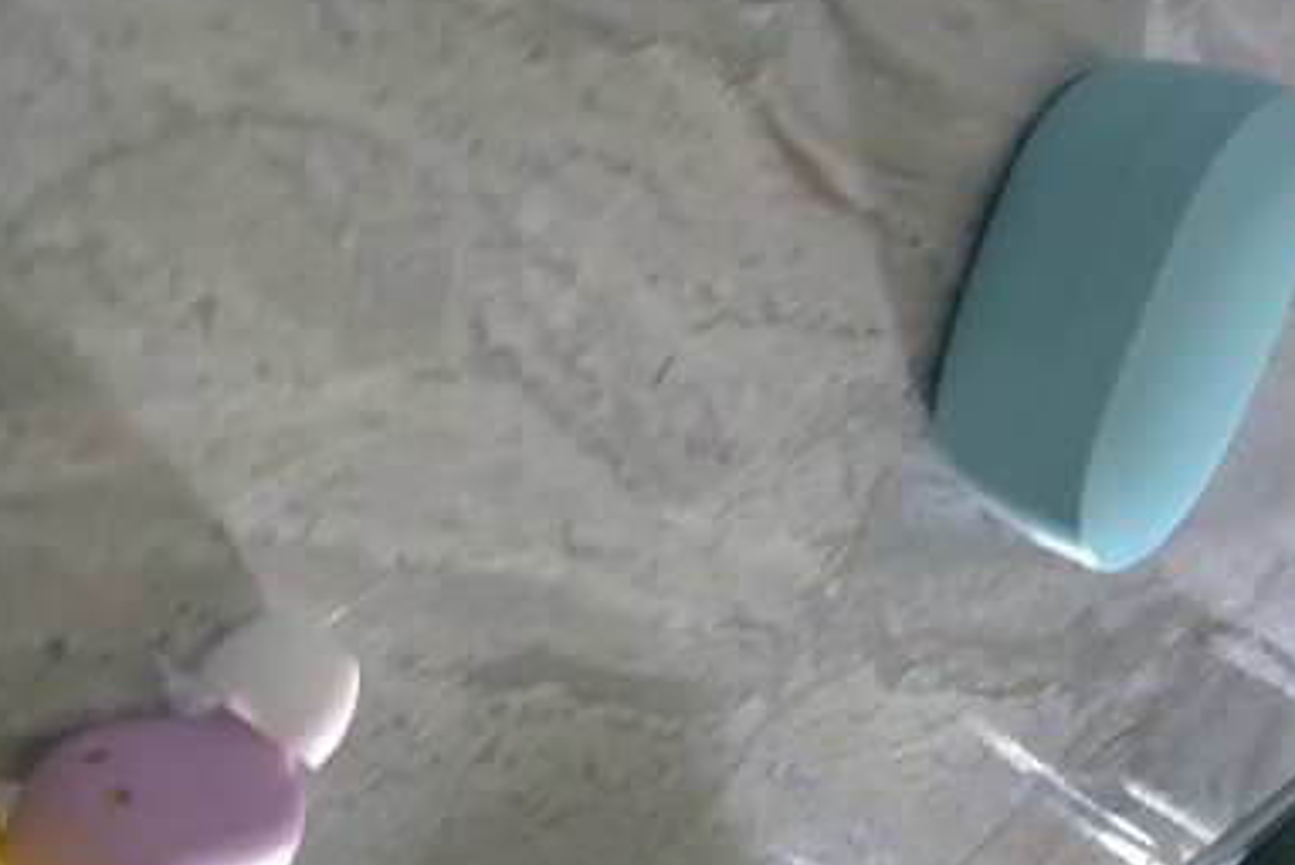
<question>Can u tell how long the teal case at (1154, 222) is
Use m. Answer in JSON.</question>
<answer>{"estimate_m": 0.056}</answer>
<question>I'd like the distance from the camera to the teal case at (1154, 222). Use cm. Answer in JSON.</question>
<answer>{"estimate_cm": 13.9}</answer>
